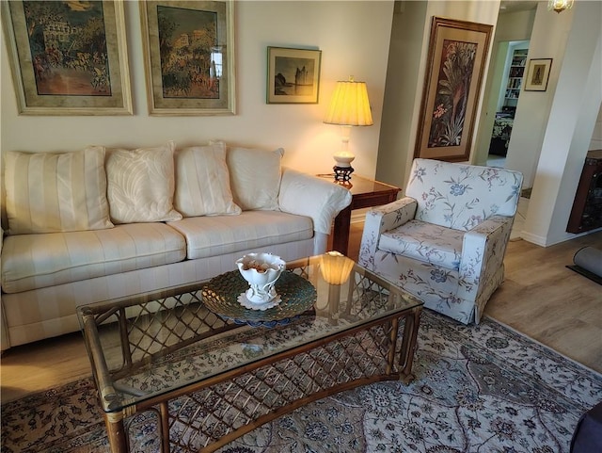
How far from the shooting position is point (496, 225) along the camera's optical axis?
241 cm

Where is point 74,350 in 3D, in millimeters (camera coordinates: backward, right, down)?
(-2041, -1110, 609)

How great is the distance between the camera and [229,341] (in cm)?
157

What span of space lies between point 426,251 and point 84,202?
1951mm

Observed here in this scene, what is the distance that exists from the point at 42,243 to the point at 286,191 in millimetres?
1472

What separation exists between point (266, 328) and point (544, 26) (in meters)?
5.69

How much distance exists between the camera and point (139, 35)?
252 cm

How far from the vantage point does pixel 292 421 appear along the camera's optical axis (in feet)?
5.47

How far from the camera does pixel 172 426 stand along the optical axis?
161 cm

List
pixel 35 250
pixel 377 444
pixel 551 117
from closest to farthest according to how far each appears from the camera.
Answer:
1. pixel 377 444
2. pixel 35 250
3. pixel 551 117

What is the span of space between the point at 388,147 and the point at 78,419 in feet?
11.9

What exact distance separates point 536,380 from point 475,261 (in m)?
0.63

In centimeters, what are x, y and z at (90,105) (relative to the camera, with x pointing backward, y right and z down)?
(-250, -126, -72)

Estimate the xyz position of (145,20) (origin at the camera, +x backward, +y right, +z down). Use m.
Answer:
(-2.52, -0.94, -1.25)

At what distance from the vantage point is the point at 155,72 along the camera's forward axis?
2.64m

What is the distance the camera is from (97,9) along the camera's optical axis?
2.37m

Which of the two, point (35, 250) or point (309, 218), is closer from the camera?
point (35, 250)

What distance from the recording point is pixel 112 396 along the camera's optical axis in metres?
1.18

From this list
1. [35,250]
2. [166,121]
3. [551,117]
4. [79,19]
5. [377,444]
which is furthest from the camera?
[551,117]

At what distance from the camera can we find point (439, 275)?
2.42m

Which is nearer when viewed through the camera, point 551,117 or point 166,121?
point 166,121

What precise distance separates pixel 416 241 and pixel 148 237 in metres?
1.52
